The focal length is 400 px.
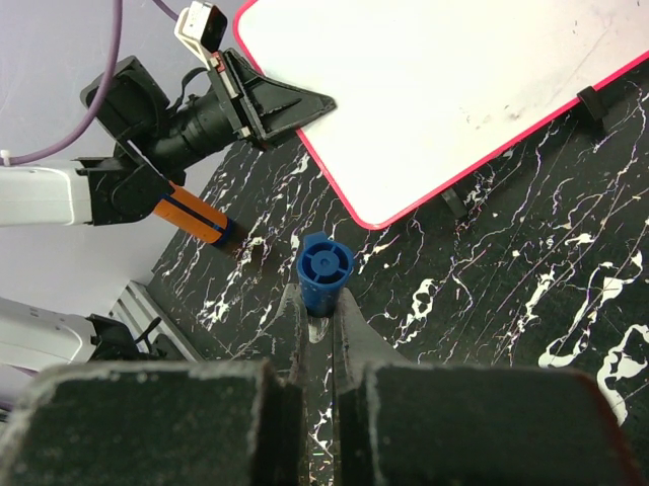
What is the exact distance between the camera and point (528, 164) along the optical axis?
39.9cm

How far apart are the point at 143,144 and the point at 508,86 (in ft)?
1.236

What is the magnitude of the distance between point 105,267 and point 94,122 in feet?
0.875

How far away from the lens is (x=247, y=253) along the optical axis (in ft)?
1.987

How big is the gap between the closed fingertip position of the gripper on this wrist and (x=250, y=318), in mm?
413

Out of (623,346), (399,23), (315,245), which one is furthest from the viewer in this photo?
(399,23)

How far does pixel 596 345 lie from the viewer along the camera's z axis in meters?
0.301

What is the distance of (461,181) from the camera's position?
1.437ft

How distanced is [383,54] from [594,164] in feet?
0.755

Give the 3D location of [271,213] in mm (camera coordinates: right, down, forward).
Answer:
(-89, -53, 617)

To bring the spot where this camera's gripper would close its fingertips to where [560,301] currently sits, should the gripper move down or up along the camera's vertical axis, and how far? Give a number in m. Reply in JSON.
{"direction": "down", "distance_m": 0.026}

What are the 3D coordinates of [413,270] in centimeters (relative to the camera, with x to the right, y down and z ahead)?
(9.0, 2.5, 42.5)

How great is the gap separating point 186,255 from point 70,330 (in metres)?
0.286

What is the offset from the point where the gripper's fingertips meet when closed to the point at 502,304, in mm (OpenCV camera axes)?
(158, 32, 206)

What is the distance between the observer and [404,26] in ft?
1.327

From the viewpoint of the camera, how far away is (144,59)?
0.682 meters

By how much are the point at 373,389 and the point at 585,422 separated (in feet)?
0.059

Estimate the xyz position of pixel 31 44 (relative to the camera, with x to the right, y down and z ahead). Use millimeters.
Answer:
(-442, -304, 586)

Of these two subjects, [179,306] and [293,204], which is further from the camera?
[179,306]

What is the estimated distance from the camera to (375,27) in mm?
408

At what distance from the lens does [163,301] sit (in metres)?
0.690

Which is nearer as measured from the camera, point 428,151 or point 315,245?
point 315,245

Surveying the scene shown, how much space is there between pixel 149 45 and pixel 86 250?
382mm

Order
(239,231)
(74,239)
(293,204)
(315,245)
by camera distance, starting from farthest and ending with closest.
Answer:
1. (74,239)
2. (239,231)
3. (293,204)
4. (315,245)

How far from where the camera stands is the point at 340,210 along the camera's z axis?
0.531 meters

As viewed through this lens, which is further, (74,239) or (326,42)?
(74,239)

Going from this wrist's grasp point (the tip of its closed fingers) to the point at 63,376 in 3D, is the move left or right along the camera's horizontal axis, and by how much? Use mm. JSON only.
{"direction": "left", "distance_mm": 21}
